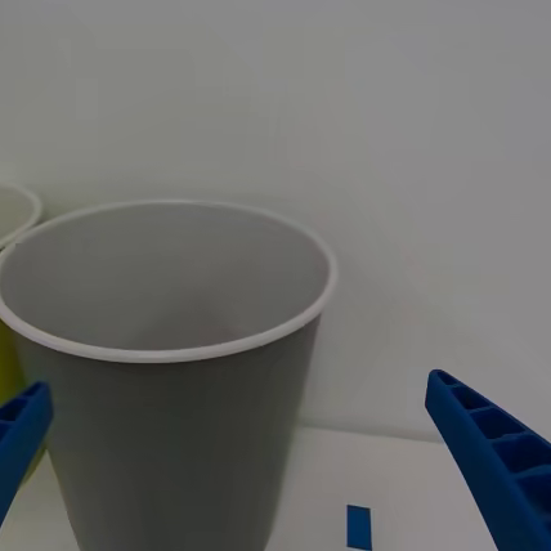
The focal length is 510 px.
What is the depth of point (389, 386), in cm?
48.1
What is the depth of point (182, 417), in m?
0.252
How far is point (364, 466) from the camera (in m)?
0.459
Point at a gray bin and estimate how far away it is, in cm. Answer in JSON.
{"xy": [177, 373], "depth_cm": 23.3}
